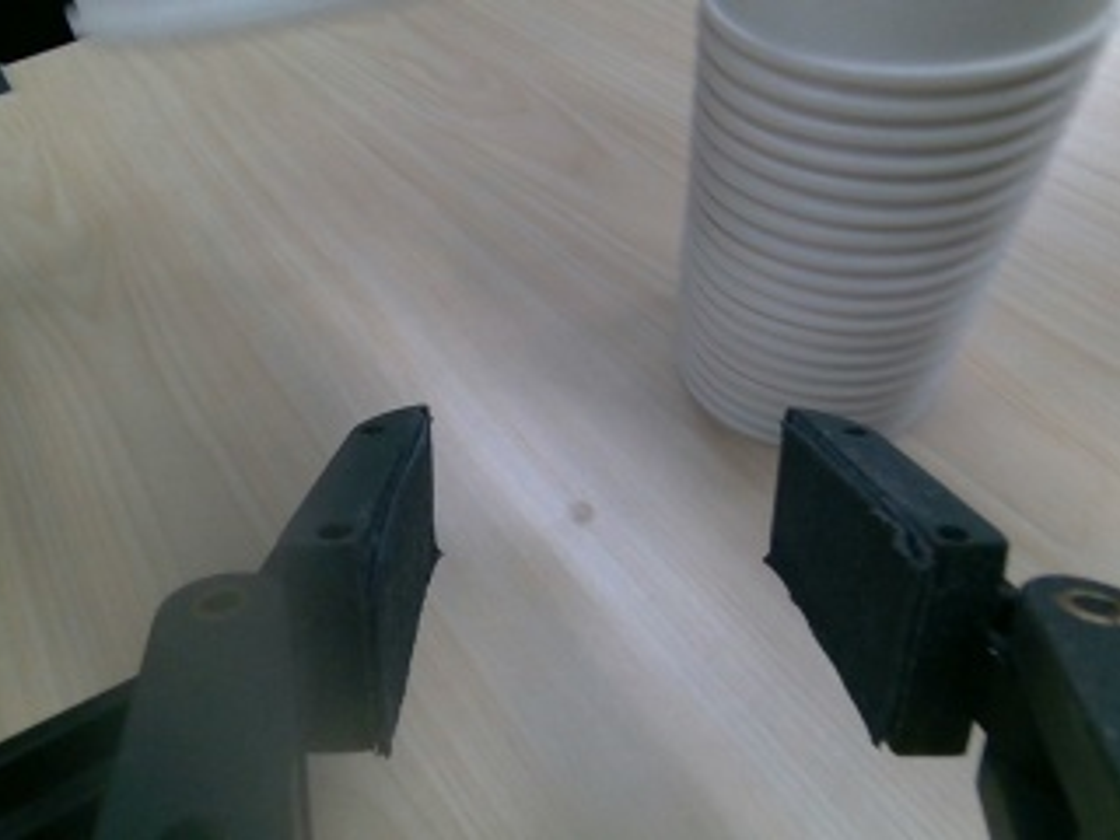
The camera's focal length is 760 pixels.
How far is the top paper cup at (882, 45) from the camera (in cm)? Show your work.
Actual size ≈ 5.9 cm
Edge pixels: (729, 45), (1100, 45)
Apparent size = 1100 − 729 = 371 px
Distance from the camera = focal length × actual size / apparent size = 760 × 5.9 / 371 = 12.1 cm
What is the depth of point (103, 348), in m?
0.25
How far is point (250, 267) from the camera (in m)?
0.27
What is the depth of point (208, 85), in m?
0.36
